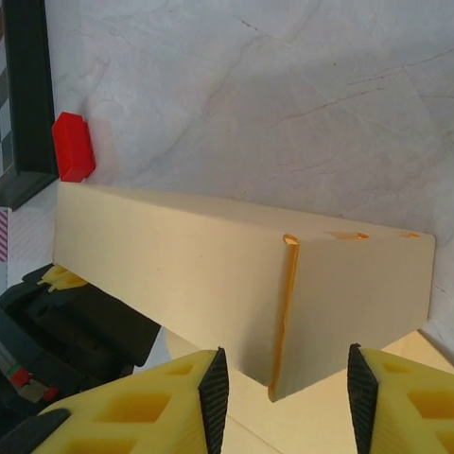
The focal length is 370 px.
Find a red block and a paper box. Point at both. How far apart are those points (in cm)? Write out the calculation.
Red block: at (70, 128), depth ≈ 37.0 cm
Paper box: at (278, 286), depth ≈ 9.2 cm
Gap across the image ≈ 24.0 cm
Depth gap = 37.0 - 9.2 = 27.8 cm
Straight-line distance = √(gap across the image² + depth gap²) = √(24.0² + 27.8²) = 36.7 cm
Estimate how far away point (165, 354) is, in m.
0.30
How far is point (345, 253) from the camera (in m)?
0.11
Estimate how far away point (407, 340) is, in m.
0.17
